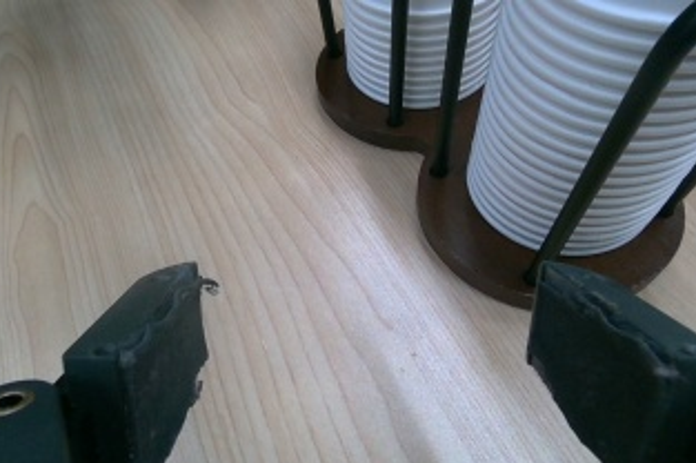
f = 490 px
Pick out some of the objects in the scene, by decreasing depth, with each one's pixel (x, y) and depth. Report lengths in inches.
- white paper cup stack: [368, 23]; 8.3 in
- brown wooden cup holder: [485, 259]; 7.6 in

